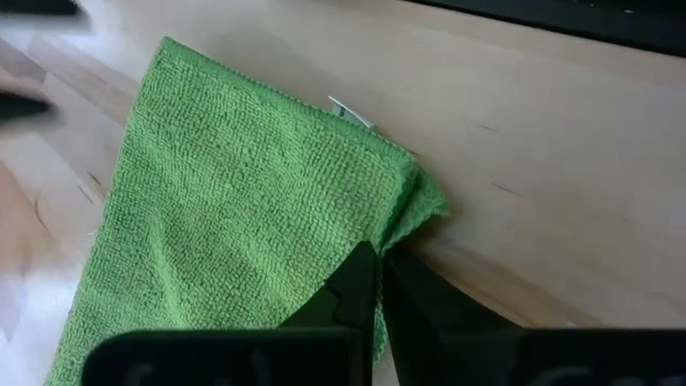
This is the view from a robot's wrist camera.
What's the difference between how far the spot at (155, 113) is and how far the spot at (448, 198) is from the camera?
5.0 cm.
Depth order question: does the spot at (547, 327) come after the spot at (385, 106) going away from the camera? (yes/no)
No.
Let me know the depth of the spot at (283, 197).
11.4 cm.
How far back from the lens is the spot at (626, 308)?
7.5 cm.
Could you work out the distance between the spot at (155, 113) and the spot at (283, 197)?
7.5 cm.
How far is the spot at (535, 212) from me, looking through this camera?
8.4 cm.
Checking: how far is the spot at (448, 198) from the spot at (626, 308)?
4.5 cm.
